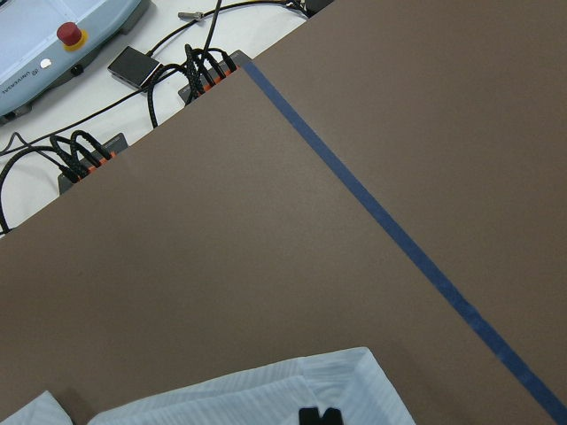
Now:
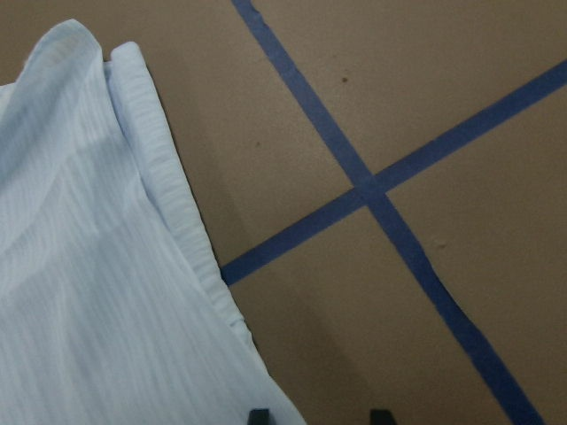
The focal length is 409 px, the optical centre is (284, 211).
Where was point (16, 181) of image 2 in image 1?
out of view
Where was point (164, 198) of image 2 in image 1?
out of view
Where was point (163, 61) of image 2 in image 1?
[386, 355]
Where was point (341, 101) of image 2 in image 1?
out of view
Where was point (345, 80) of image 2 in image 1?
out of view
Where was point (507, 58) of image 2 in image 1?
out of view
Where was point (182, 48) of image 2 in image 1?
[402, 341]
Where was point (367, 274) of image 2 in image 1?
out of view
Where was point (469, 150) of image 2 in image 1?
out of view
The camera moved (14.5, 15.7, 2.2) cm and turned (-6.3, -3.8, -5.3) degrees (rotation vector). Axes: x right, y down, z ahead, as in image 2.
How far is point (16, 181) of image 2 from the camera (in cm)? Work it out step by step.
In image 1: out of view, so can't triangulate
Depth by eye: about 23.9 cm
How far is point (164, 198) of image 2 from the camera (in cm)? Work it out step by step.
In image 1: out of view, so can't triangulate
Depth by eye: about 19.6 cm
